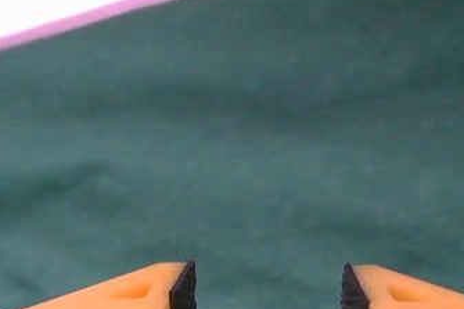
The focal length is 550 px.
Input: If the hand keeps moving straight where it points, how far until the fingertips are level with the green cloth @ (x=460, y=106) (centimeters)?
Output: around 5.1 cm
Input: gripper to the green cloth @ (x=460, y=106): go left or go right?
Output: right
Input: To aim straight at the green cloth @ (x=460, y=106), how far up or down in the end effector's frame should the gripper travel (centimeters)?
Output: up: 0.9 cm
